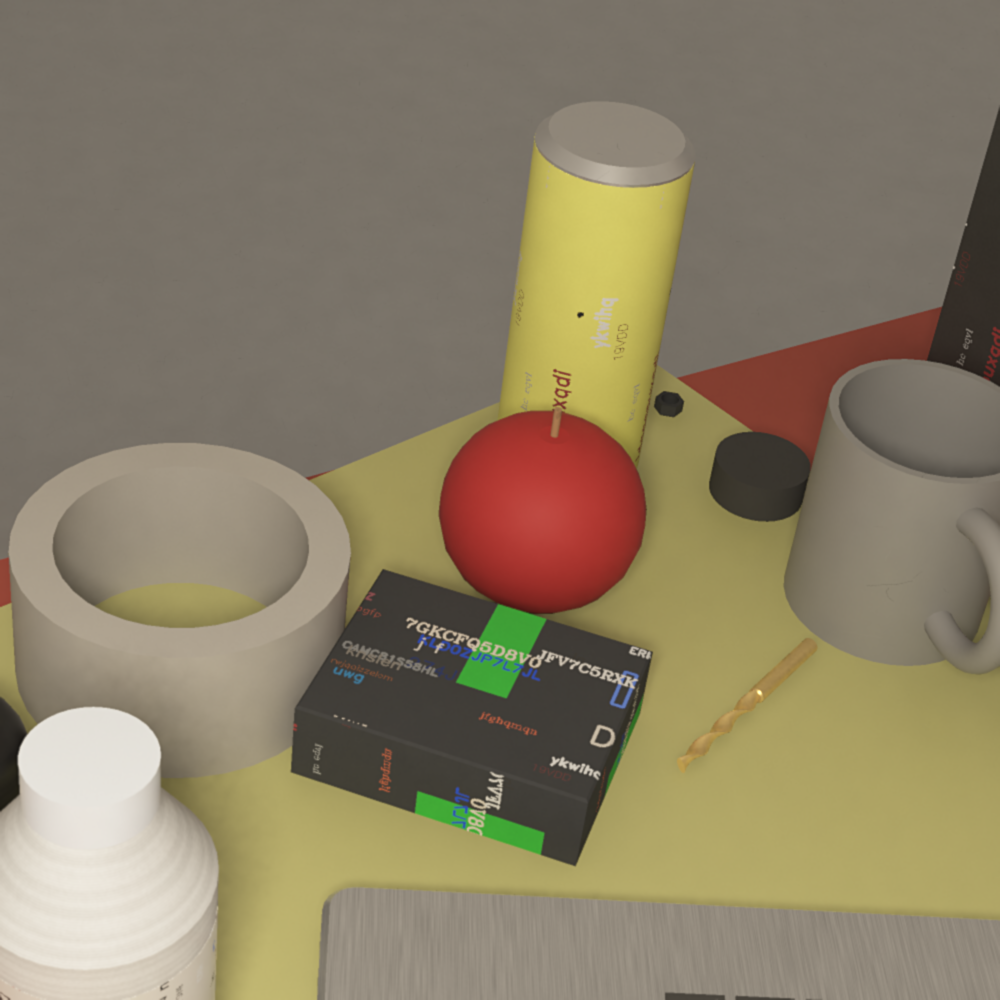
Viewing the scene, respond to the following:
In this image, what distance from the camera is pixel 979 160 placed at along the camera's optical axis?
9.509ft

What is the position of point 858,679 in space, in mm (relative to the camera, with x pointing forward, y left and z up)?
(659, -118, -59)

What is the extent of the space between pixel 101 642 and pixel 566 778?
13.7 centimetres

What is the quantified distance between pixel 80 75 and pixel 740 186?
93.2 centimetres

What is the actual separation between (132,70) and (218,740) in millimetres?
2389

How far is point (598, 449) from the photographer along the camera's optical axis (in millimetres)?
641

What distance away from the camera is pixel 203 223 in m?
2.530

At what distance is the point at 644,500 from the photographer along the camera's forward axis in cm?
65.4

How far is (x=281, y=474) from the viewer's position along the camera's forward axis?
63.4cm

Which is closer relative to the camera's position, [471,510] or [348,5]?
[471,510]

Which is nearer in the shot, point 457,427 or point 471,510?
point 471,510

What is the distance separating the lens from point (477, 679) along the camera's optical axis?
59.8cm

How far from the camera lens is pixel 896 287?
8.494 ft

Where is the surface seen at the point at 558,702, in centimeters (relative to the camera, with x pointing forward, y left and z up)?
(59.4, -1.7, -6.0)

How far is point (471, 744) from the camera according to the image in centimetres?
57.7

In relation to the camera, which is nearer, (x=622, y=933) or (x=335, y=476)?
(x=622, y=933)

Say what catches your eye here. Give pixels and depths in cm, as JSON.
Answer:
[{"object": "bottle", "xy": [103, 870], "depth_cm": 43.2}]

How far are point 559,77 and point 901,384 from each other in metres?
2.362
